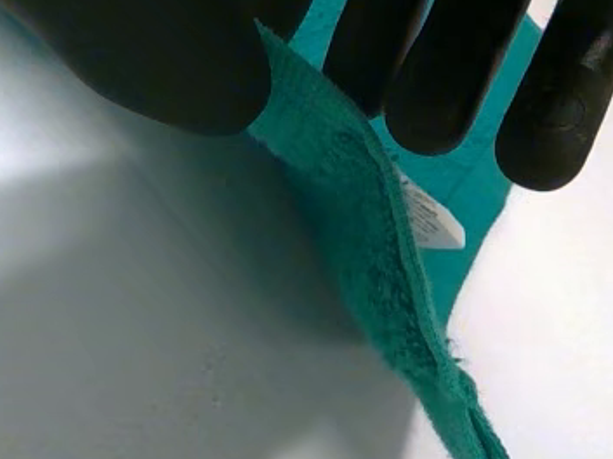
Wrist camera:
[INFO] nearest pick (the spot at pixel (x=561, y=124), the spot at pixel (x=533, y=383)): The spot at pixel (x=561, y=124).
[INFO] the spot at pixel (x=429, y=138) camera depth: 122 millimetres.
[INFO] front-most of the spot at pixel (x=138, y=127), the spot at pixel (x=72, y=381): The spot at pixel (x=72, y=381).
